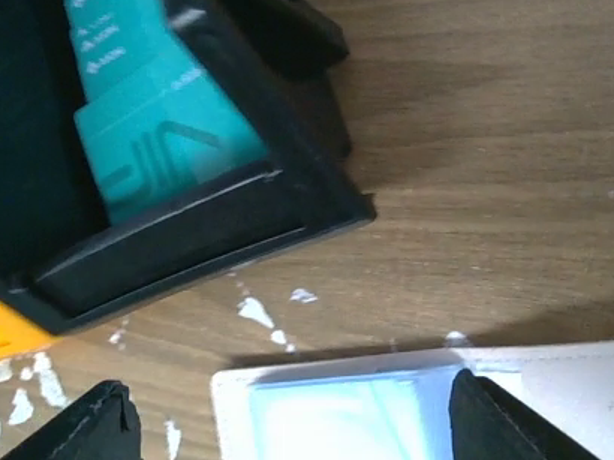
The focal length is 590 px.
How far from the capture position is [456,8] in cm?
16.0

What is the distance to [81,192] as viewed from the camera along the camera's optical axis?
0.707 feet

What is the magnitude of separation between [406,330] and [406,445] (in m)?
0.03

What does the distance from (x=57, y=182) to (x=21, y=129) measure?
2.2 cm

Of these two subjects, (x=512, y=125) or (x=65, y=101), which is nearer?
(x=512, y=125)

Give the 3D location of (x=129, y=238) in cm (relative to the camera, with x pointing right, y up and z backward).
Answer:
(-4.9, -0.2, -16.0)

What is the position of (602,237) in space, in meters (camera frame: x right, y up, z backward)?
(0.071, -0.002, -0.142)

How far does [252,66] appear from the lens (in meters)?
0.12

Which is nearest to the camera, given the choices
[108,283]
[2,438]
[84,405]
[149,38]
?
[84,405]

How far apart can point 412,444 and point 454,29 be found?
113 millimetres

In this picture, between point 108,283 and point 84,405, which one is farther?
point 108,283

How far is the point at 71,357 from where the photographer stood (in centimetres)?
23.7

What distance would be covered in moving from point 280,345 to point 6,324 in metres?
0.09

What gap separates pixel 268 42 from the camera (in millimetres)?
136

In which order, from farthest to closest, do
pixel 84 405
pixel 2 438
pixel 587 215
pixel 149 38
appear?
1. pixel 2 438
2. pixel 149 38
3. pixel 587 215
4. pixel 84 405

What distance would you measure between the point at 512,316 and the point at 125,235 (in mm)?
105

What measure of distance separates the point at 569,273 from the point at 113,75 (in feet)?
0.54

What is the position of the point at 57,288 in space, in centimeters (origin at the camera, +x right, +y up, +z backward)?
(-7.6, -1.8, -17.7)

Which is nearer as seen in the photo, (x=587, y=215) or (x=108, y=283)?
(x=587, y=215)

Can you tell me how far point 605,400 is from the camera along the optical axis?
14.1 cm

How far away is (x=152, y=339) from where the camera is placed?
21.5 cm

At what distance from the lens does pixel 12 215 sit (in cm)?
18.7

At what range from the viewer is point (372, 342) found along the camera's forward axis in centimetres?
17.1
